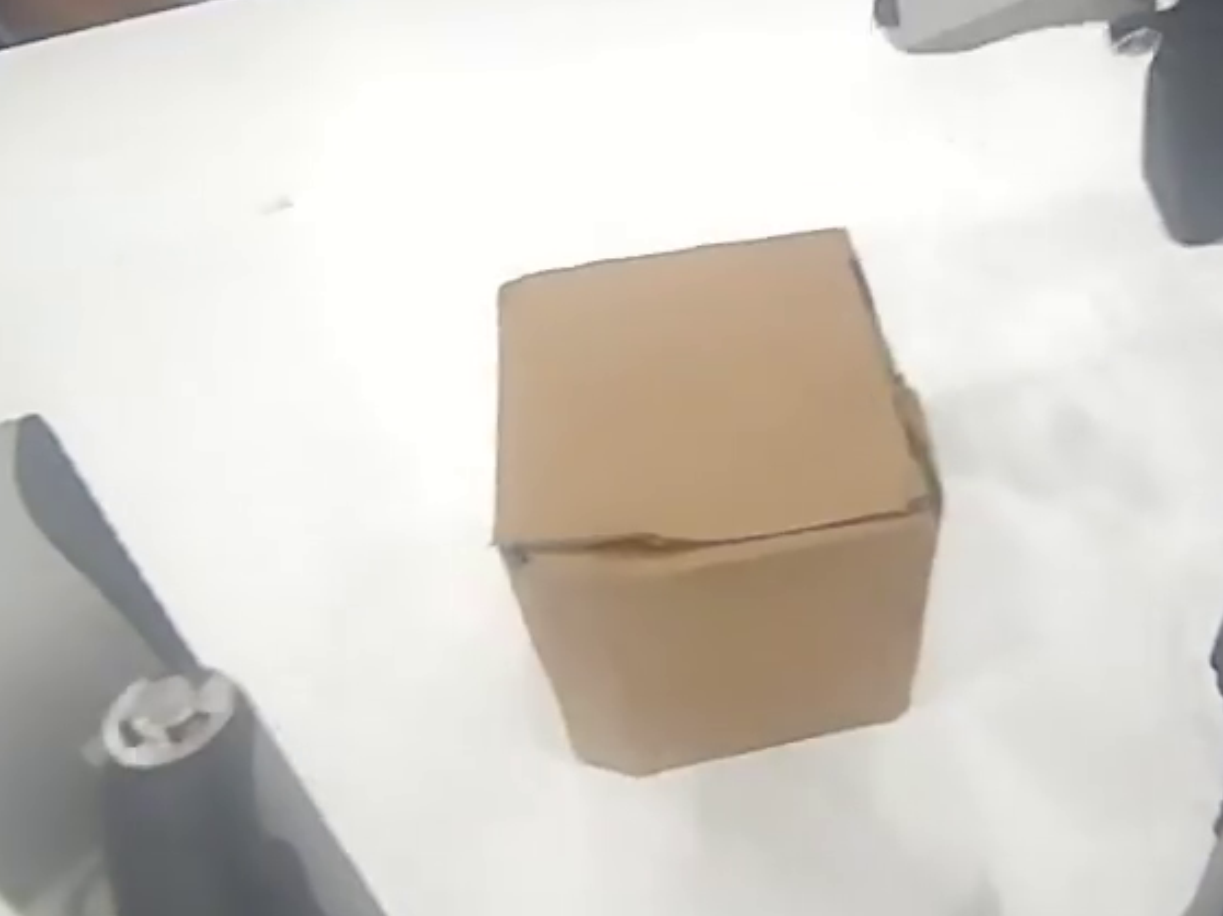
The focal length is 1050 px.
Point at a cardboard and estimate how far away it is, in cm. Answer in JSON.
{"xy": [719, 491], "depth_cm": 19.4}
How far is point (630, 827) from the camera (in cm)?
23.5
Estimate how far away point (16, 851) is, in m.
0.07
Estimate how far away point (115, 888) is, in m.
0.07
